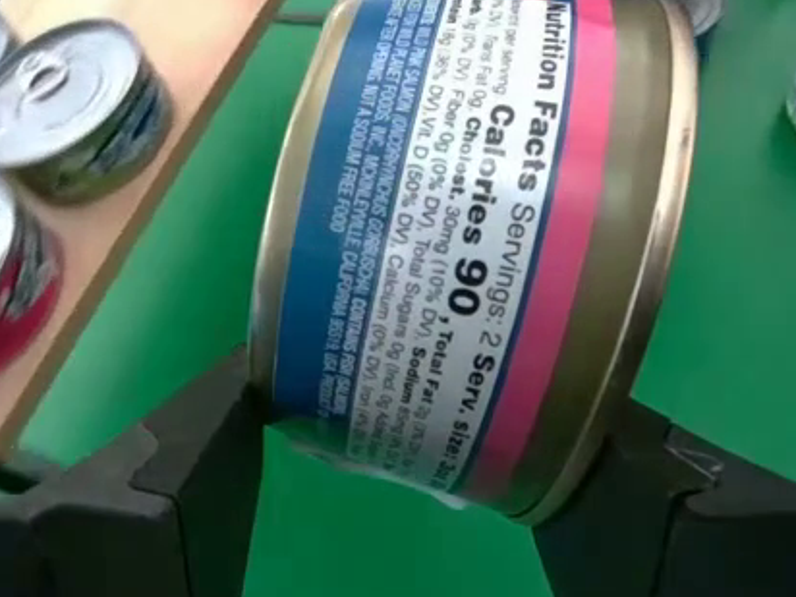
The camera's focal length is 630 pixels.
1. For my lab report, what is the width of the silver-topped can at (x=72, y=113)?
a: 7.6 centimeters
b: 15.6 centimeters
a
